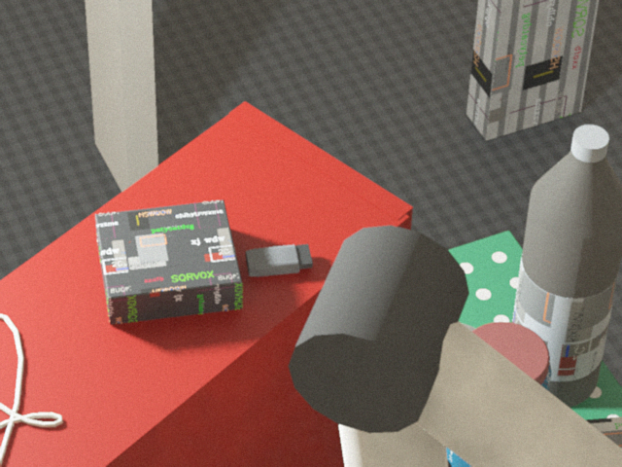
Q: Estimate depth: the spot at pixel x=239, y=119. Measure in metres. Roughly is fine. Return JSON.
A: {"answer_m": 1.5}
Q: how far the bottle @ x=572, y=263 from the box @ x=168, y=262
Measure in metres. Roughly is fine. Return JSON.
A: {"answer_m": 0.6}
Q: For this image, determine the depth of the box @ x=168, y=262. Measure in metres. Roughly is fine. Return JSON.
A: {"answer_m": 1.4}
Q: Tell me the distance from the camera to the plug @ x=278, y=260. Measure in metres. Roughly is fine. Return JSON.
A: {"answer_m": 1.4}
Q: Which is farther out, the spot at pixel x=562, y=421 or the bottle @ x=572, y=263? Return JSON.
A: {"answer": "bottle @ x=572, y=263"}
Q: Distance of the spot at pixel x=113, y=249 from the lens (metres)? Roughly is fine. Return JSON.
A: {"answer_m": 1.4}
